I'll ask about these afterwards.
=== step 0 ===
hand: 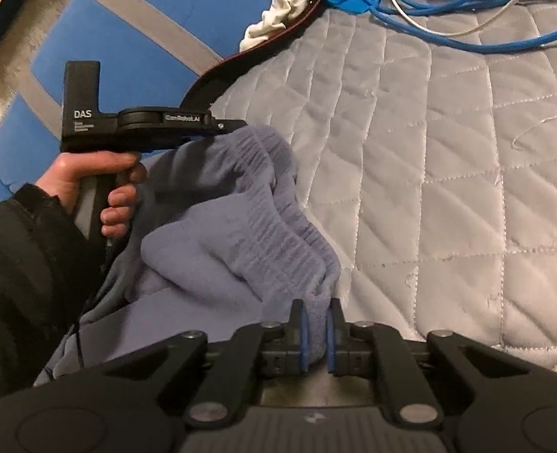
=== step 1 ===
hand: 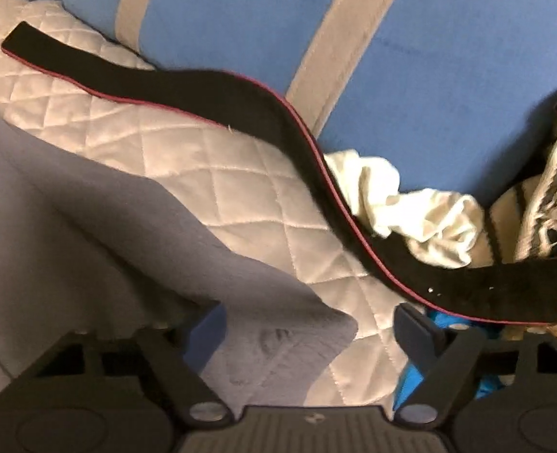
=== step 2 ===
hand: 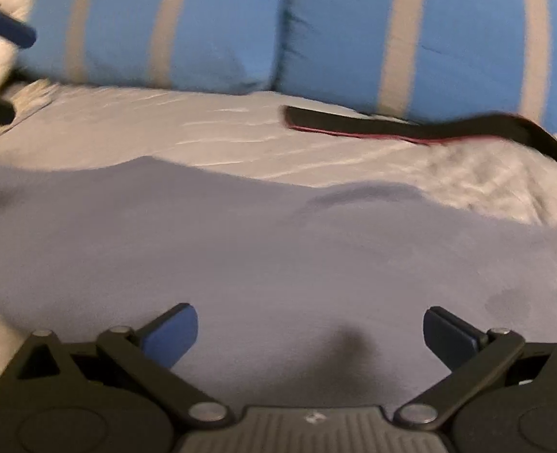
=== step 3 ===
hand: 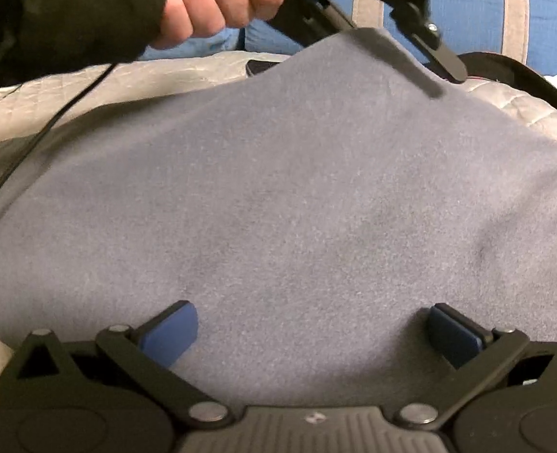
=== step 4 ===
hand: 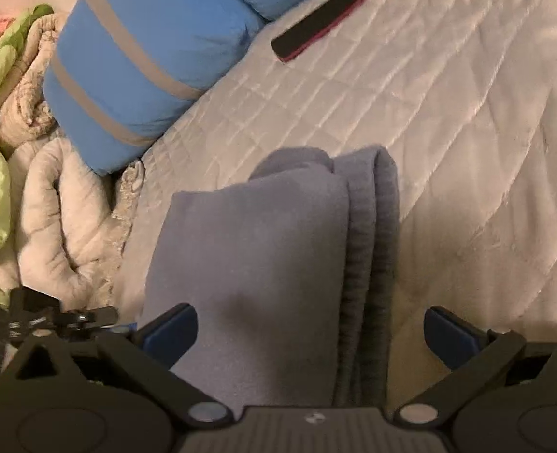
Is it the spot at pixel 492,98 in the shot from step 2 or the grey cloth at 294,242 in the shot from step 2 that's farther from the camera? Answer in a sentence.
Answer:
The spot at pixel 492,98 in the shot from step 2 is farther.
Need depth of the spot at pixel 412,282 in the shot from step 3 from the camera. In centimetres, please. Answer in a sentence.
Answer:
Its depth is about 14.6 cm.
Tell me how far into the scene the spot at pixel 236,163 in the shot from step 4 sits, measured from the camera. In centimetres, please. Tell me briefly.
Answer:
Somewhere near 38.8 cm.
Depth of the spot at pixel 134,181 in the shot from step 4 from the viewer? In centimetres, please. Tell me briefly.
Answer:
Roughly 77.4 cm from the viewpoint.
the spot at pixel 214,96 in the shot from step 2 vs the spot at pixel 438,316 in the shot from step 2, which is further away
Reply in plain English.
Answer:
The spot at pixel 214,96 in the shot from step 2, I'd say.
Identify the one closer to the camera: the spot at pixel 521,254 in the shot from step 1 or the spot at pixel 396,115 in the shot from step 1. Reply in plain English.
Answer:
Should be the spot at pixel 521,254 in the shot from step 1.
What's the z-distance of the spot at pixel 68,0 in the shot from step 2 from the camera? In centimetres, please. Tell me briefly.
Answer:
Approximately 52.4 cm.
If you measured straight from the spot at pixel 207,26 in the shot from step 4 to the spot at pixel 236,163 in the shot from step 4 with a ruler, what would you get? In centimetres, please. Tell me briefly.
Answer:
Estimated: 25.5 cm.
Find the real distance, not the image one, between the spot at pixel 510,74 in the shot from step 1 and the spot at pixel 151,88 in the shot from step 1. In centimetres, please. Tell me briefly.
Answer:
Roughly 30.2 cm.
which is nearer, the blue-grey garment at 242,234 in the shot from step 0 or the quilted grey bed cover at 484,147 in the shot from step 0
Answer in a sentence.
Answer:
It's the quilted grey bed cover.
